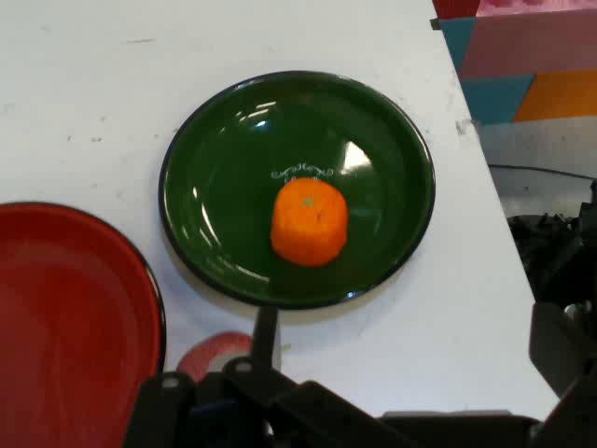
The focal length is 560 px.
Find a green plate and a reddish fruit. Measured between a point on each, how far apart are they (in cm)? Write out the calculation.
Green plate: pixel (215, 186), depth ≈ 48.8 cm
Reddish fruit: pixel (213, 352), depth ≈ 37.2 cm
Gap in the image plane ≈ 11.8 cm
Depth gap = 48.8 - 37.2 = 11.6 cm
Total distance = sqrt(gap in the image plane^2 + depth gap^2) = sqrt(11.8^2 + 11.6^2) = 16.5 cm
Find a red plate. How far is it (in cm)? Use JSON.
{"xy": [66, 317], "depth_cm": 43.5}
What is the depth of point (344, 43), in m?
0.567
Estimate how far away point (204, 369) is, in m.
0.366
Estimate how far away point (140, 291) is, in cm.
42.2
